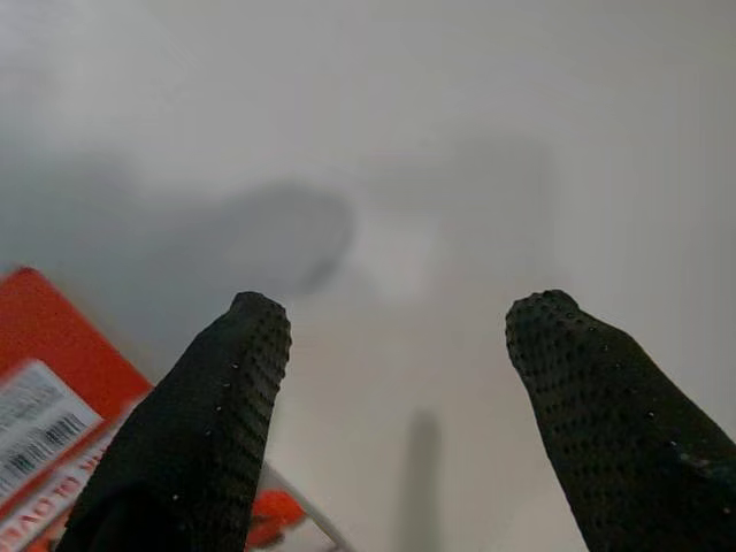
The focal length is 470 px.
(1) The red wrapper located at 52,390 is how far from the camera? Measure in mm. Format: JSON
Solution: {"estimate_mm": 104}
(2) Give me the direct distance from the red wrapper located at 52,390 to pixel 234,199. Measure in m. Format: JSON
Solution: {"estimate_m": 0.063}
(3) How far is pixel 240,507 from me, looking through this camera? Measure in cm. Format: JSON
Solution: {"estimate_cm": 7.1}
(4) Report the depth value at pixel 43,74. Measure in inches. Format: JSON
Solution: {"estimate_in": 4.2}
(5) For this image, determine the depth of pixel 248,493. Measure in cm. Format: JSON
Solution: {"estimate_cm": 7.4}
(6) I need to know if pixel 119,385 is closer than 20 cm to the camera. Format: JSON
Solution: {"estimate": true}
